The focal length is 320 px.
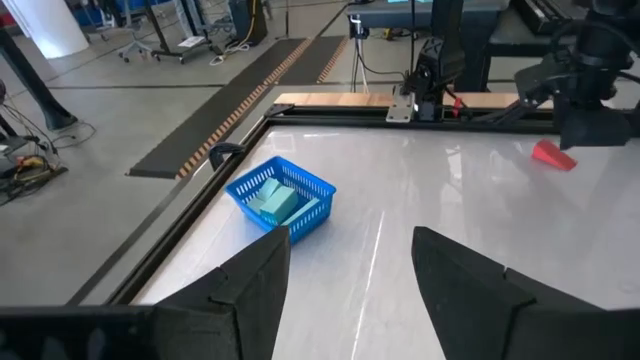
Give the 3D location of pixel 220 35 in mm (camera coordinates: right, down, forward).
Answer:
(-1405, -2025, 4419)

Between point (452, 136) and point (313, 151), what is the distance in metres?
0.281

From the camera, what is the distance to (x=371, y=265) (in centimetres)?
44.0

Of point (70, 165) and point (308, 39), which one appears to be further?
point (308, 39)

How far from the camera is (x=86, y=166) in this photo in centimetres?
247.4

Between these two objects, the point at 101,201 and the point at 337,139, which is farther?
the point at 101,201

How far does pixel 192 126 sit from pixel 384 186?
2.498 meters

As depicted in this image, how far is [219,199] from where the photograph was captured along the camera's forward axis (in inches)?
23.55

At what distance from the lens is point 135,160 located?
2431 mm

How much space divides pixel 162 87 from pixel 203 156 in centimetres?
171.1

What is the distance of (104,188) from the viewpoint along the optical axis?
7.257 feet

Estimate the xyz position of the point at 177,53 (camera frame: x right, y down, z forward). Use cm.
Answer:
(-187.0, -166.6, 413.6)

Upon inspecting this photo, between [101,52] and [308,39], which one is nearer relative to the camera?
[308,39]

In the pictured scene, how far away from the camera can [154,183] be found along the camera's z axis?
2.164 m

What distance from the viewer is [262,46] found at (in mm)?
4075

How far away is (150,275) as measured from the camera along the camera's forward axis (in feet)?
1.585

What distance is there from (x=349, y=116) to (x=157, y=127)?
2553 millimetres

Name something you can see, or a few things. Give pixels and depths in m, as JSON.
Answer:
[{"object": "red block", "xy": [552, 155], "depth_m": 0.533}]
